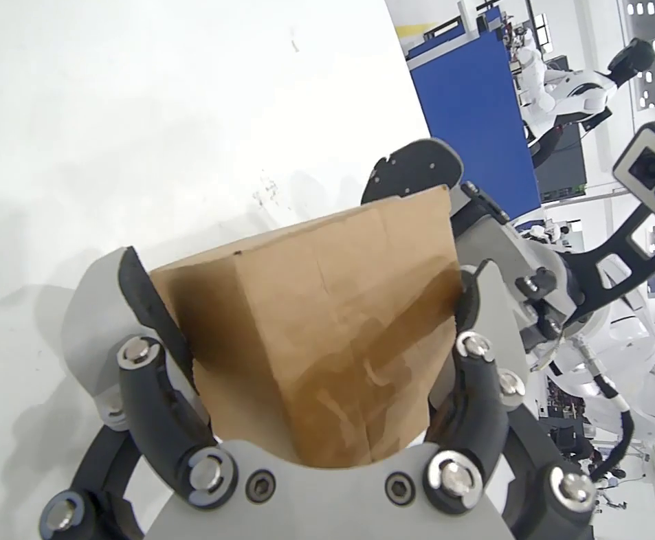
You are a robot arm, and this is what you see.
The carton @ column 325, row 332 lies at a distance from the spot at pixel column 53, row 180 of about 0.114 meters.
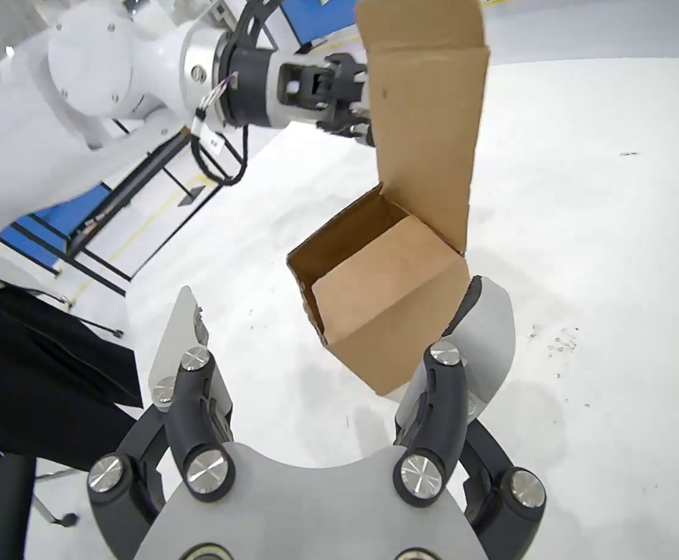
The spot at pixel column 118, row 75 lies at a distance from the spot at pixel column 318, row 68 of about 0.145 meters.
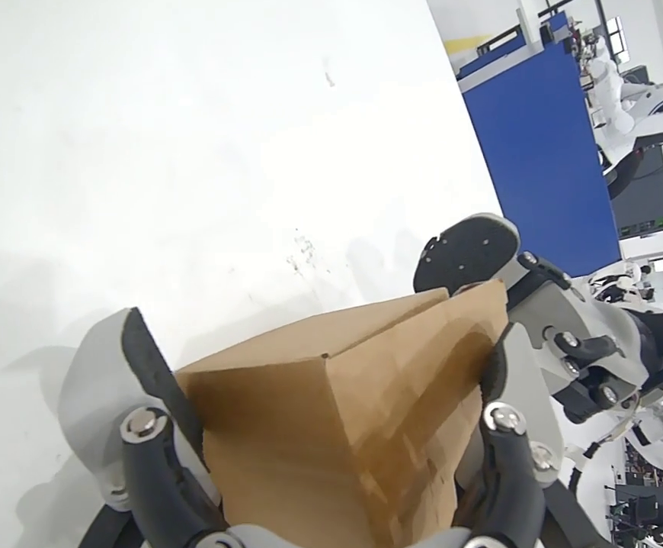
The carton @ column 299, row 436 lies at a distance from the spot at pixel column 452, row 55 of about 3.410 meters.
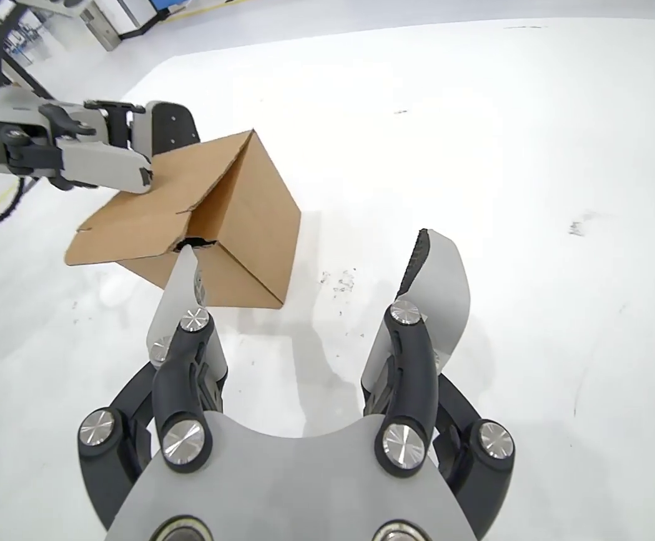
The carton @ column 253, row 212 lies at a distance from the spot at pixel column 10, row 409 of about 0.289 meters.
